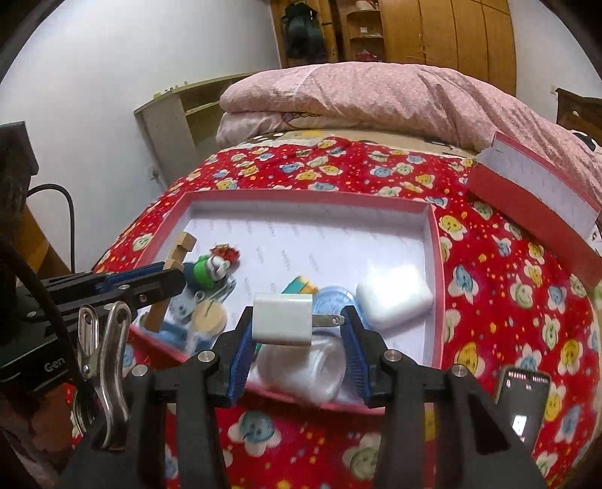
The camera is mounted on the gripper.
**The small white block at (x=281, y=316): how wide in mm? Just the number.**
28

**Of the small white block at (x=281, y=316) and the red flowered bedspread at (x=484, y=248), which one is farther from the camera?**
red flowered bedspread

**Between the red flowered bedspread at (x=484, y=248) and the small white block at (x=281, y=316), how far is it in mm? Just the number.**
219

